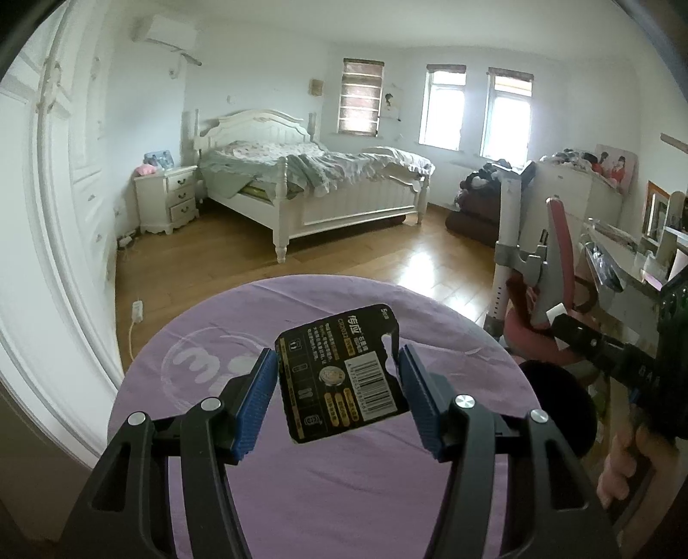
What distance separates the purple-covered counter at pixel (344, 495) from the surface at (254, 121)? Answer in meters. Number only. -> 3.8
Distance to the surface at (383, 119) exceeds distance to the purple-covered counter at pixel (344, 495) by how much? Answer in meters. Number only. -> 3.5
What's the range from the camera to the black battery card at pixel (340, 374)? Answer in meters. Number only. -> 0.1
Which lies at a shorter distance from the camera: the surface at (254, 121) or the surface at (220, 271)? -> surface at (220, 271)
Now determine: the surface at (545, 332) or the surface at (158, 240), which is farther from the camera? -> surface at (158, 240)
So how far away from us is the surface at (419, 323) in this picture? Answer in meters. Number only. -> 0.4
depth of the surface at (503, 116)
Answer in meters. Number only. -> 2.4
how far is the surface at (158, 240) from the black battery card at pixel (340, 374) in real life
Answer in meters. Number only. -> 2.6
